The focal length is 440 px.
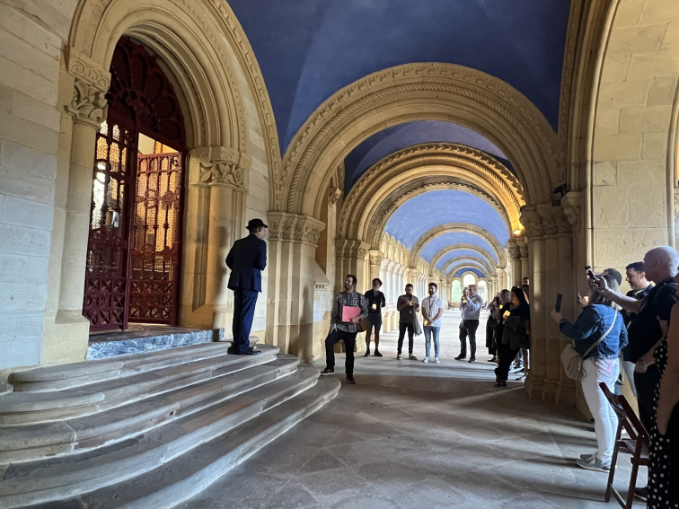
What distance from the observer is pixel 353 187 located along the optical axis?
10.4 m

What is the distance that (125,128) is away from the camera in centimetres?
472

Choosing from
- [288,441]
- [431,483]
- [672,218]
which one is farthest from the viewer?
[672,218]

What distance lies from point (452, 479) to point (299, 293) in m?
4.46

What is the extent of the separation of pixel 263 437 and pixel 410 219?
1450 centimetres

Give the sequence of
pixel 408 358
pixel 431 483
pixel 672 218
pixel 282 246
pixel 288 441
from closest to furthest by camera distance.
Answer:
pixel 431 483 < pixel 288 441 < pixel 672 218 < pixel 282 246 < pixel 408 358

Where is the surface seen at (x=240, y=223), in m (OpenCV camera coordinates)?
(-1.33, -0.41, 5.81)

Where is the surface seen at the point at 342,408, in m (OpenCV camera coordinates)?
(0.03, 1.62, 4.60)

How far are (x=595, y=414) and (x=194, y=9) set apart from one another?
572 centimetres

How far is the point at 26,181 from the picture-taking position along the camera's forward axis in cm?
308

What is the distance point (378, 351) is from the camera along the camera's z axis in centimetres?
935

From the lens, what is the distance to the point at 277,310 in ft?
22.5

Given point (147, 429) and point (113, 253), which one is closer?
point (147, 429)

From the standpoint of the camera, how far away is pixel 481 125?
6.66 metres

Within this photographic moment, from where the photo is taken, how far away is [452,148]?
1044cm

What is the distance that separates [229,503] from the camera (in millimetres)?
2484

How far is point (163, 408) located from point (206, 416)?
359 millimetres

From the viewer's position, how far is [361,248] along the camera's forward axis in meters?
10.4

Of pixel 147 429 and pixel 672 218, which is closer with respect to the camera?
pixel 147 429

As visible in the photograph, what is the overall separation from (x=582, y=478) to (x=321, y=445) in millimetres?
1874

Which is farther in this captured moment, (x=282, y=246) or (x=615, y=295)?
(x=282, y=246)

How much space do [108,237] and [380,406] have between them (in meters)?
3.36

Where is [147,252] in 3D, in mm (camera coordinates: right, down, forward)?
(-2501, -23, 5669)
